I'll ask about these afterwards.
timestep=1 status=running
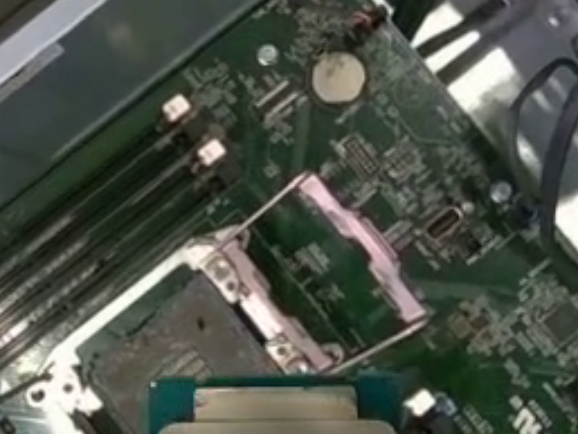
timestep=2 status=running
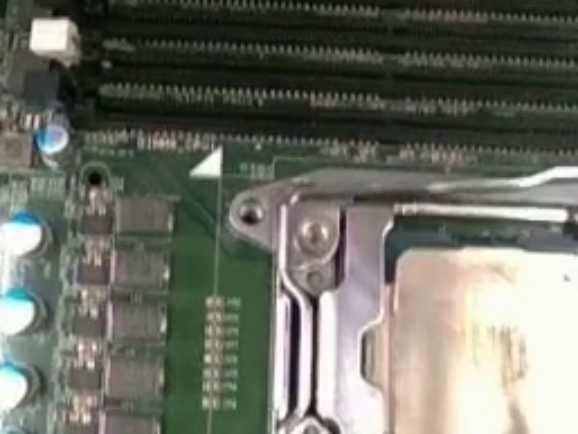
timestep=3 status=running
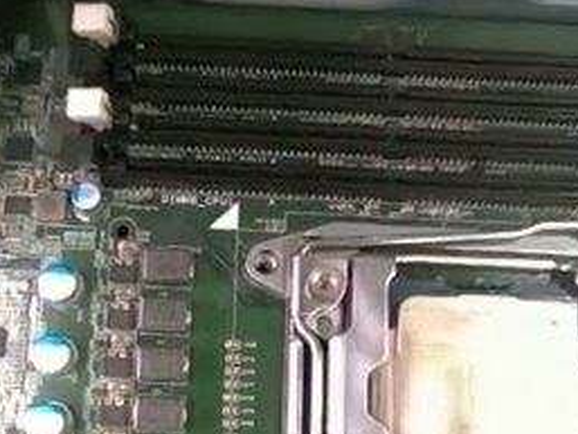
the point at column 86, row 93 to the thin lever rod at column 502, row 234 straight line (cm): 9.7
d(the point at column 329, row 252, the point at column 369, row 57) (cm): 4.8
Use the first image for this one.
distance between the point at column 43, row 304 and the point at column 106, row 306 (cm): 2.4
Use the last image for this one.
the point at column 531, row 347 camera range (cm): 19.3
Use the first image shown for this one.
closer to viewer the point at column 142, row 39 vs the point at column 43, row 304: point at column 142, row 39
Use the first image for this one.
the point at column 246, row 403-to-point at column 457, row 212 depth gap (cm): 16.3
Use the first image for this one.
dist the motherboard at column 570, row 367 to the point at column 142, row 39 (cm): 19.6
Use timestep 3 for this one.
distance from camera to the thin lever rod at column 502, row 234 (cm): 20.4
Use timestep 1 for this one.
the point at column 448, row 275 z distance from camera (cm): 33.7
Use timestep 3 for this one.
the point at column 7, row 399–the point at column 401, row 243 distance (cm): 9.1
